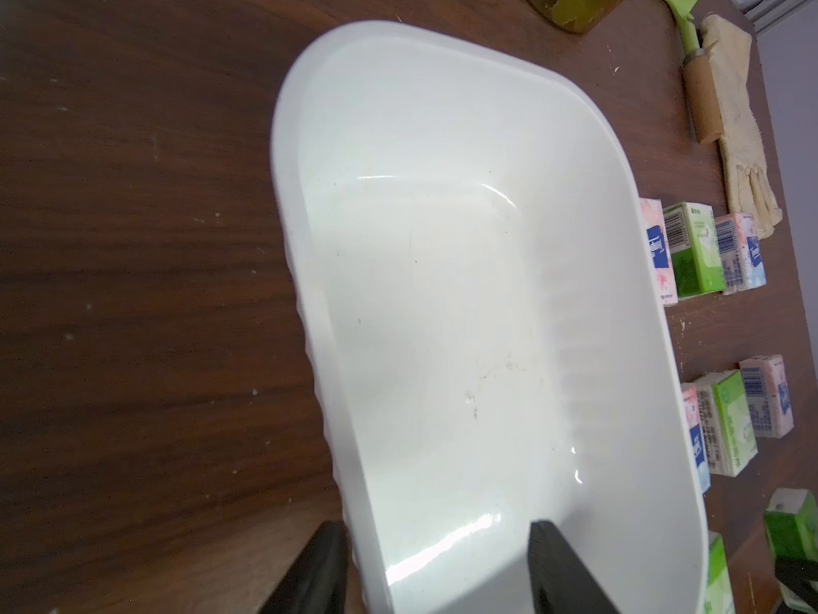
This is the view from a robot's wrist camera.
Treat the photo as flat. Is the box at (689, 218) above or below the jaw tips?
Above.
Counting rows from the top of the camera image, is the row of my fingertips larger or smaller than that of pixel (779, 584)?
Smaller.
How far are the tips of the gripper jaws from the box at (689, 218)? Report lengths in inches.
12.5 inches.
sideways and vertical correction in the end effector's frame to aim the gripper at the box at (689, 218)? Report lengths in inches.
8.1 inches right, 1.3 inches up.
